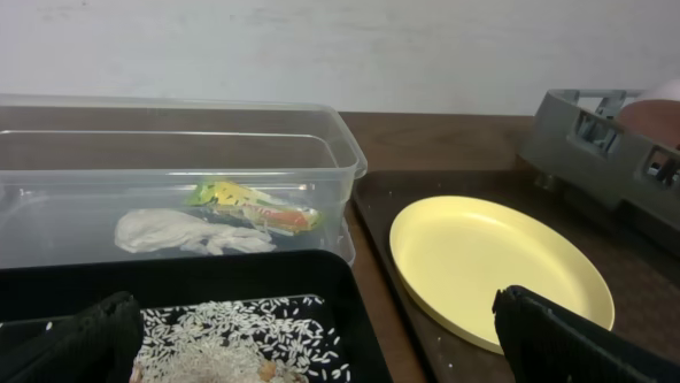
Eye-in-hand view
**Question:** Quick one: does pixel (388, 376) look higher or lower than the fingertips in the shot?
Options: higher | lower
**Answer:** lower

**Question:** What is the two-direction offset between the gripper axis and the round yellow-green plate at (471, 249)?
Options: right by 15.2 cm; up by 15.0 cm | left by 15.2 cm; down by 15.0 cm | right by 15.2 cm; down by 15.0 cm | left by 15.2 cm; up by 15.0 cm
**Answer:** right by 15.2 cm; down by 15.0 cm

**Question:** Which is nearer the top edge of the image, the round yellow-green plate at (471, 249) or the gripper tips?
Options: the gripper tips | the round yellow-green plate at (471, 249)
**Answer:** the round yellow-green plate at (471, 249)

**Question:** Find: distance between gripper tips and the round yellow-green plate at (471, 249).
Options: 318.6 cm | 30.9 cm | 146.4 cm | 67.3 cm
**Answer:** 30.9 cm

